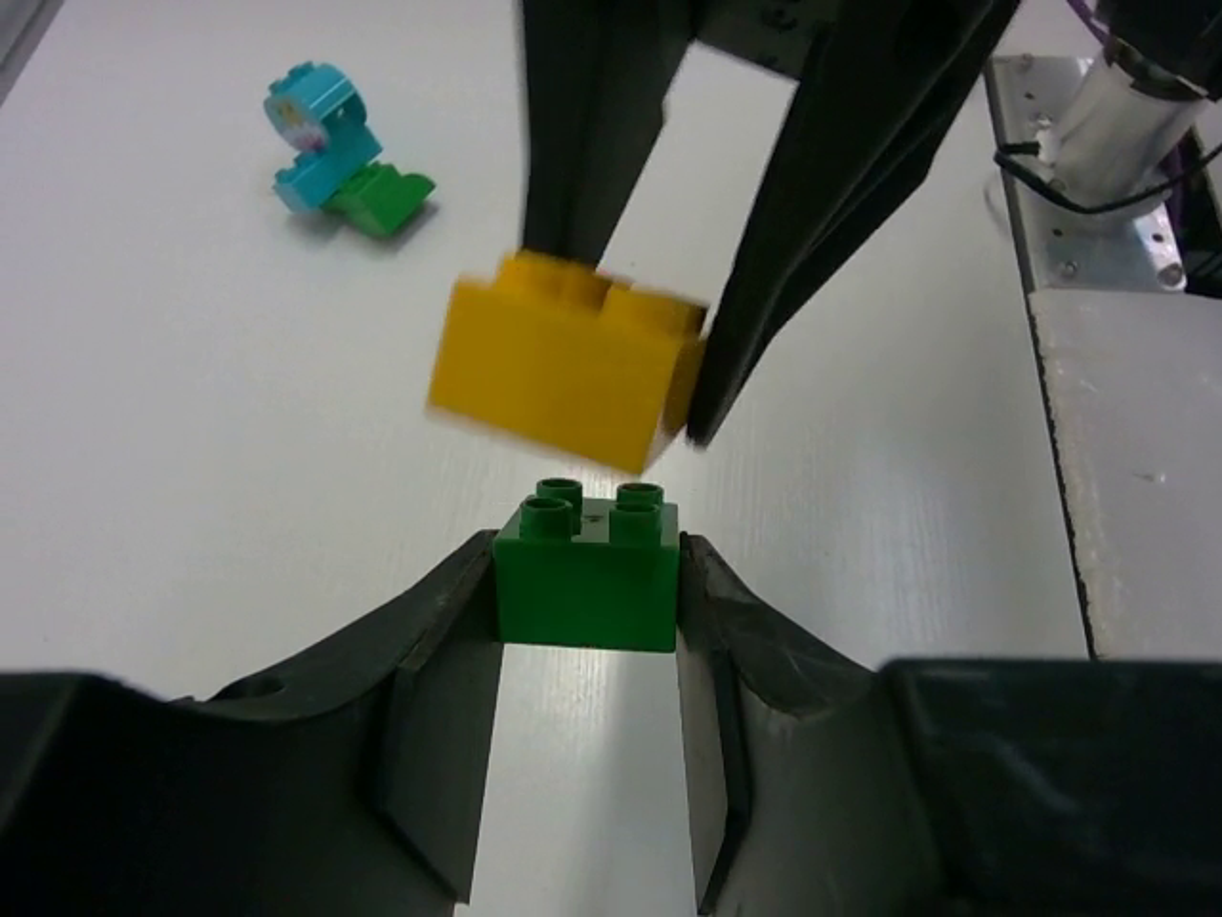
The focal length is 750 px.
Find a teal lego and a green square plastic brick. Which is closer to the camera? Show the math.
Teal lego: pixel (316, 109), depth ≈ 42.3 cm
Green square plastic brick: pixel (587, 568), depth ≈ 13.1 cm
Depths: 13.1 < 42.3
Closer to the camera: green square plastic brick
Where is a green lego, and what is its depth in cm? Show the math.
Pixel: (379, 199)
Edges: (351, 178), (412, 214)
Apparent size = √((412 - 351)² + (214 - 178)²) = 71 px
True size ≈ 4.0 cm
Distance = focal length · true size / apparent size = 750 · 4.0 / 71 = 42.3 cm
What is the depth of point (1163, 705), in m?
0.033
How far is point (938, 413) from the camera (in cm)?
41.2
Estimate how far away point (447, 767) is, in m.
0.098
